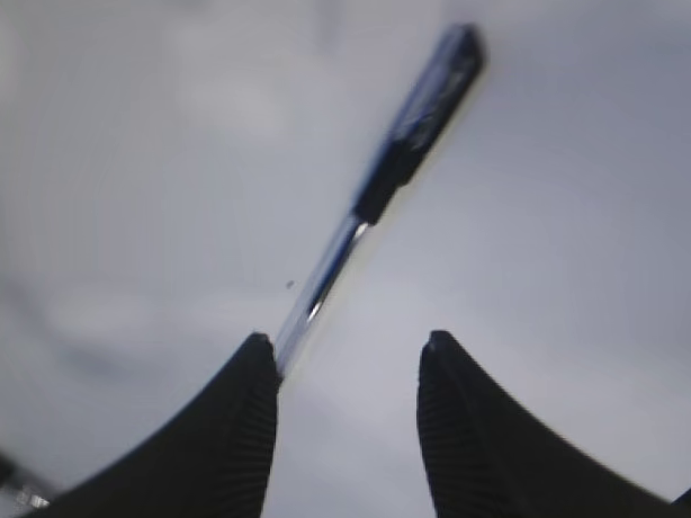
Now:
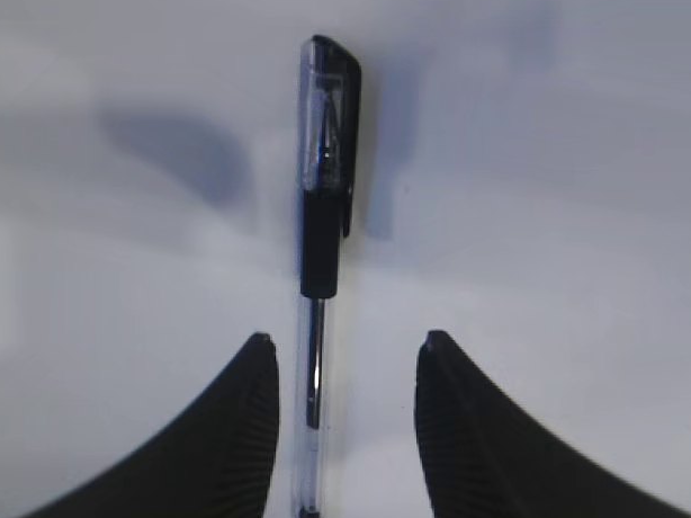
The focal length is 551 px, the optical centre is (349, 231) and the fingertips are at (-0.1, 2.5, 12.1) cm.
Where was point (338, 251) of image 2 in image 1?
[393, 194]
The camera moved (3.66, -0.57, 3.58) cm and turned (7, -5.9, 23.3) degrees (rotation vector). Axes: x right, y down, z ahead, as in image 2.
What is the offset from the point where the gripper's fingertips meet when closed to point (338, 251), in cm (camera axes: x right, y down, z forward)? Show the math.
Match in image 1: (393, 194)
Lens distortion: small
Corrected for the turn = (393, 194) rotated by (-7, 5.9, -23.3) degrees = (444, 234)
Shift in x = 444 - 338 = 106 px
Pixels from centre = 444 - 349 = 95 px
Depth = (focal length * move right - pixels from centre * move ahead) / shift = (551 * 3.66 - 95 * 3.58) / 106 = (2016.66 - 340.1) / 106 = 1676.56 / 106 = 15.8 cm
Right of the camera = (x - centre x) * depth / focal length = (338 - 349) * 15.8 / 551 = -0.3 cm
Down from the camera = (y - centre y) * depth / focal length = (251 - 231) * 15.8 / 551 = 0.6 cm
Offset = (right, down, depth) - fingertips = (-0.3, 0.6, 15.8) - (-0.1, 2.5, 12.1) = (-0.2, -1.9, 3.7) cm
Between the fingers? no
